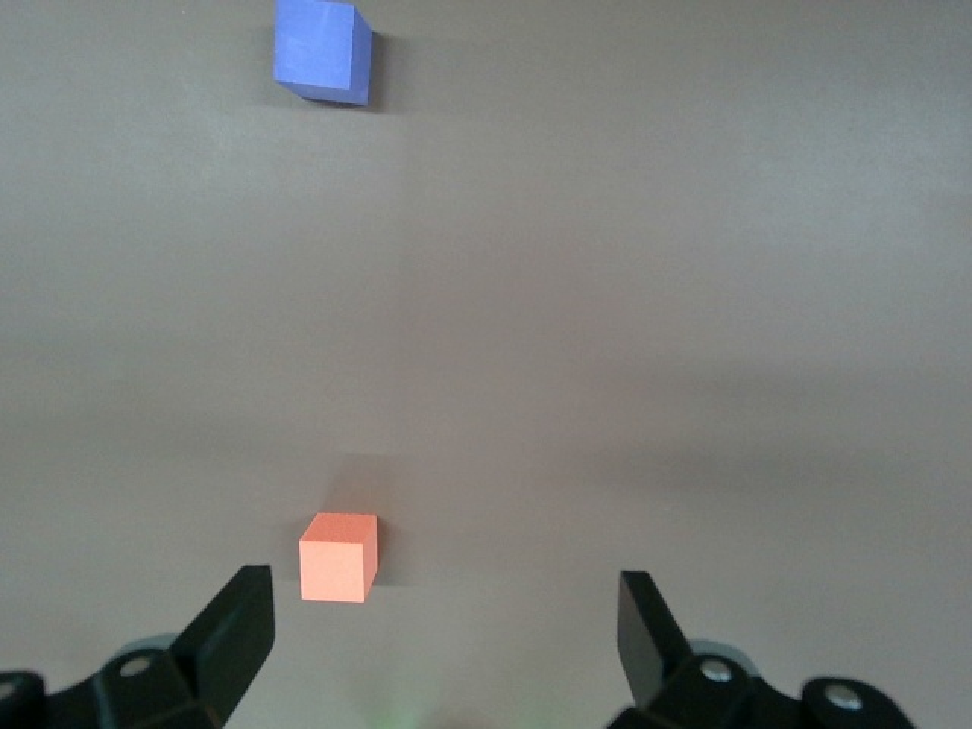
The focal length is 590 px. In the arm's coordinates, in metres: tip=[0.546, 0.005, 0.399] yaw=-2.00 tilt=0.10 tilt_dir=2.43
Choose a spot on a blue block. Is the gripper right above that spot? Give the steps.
Blue block: at (322, 52)
Spot straight below the gripper: (485, 342)
Offset right in the image ≈ -0.119 m
Offset up in the image ≈ 0.238 m
Image right, in the arm's axes = (cos(yaw), sin(yaw)) = (cos(-2.00), sin(-2.00)) = (-0.416, -0.909)
Image up, in the arm's axes = (-sin(yaw), cos(yaw)) = (0.909, -0.416)
Move = offset right * image right + offset up * image up = -0.119 * (-0.416, -0.909) + 0.238 * (0.909, -0.416) = (0.266, 0.009) m
New position = tip + move = (0.546, 0.005) + (0.266, 0.009) = (0.812, 0.014) m
Length of the move = sqrt(0.266^2 + 0.009^2) = 0.266 m
Lined up (within 0.02 m)? 0.266 >= 0.02, so no
